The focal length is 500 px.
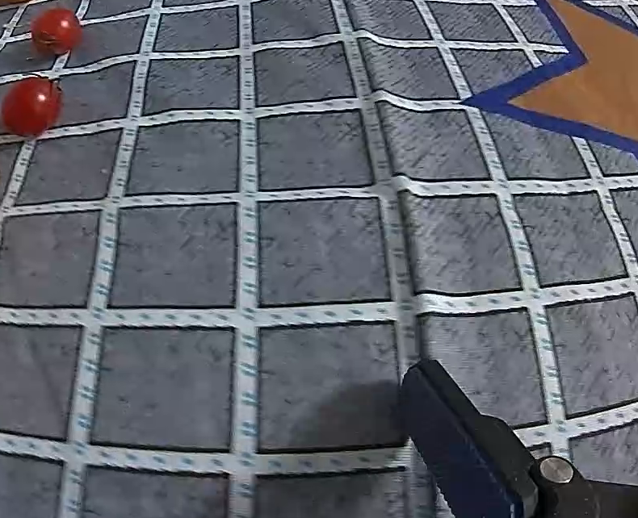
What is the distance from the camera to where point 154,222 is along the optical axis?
5.71 inches

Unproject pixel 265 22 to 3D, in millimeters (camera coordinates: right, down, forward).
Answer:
(-20, -102, 199)

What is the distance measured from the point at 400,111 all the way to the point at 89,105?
11.9cm

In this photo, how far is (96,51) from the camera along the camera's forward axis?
190mm

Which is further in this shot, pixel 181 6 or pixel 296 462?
pixel 181 6

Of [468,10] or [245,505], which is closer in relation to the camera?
[245,505]

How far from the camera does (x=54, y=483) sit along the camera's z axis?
0.343ft

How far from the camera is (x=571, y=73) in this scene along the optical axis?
190mm

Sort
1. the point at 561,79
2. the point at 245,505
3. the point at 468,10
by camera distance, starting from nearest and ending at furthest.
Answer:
1. the point at 245,505
2. the point at 561,79
3. the point at 468,10

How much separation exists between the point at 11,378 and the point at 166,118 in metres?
0.10

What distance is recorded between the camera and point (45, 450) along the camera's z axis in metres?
0.11

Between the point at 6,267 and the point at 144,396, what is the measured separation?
0.212 ft

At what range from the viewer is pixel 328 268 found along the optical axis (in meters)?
0.14

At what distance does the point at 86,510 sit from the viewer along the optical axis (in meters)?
0.10

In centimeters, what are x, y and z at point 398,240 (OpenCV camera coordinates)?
(2.3, -0.5, 14.5)

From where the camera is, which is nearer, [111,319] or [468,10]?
[111,319]

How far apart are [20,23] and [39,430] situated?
0.705 ft

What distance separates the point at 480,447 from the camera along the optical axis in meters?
0.08

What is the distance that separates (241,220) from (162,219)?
2.4cm

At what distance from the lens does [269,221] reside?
0.15 metres

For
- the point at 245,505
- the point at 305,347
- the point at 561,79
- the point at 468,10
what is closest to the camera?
the point at 245,505

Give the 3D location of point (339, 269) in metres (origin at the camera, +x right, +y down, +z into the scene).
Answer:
(0.006, 0.003, 0.140)

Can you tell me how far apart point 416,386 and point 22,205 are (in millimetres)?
137
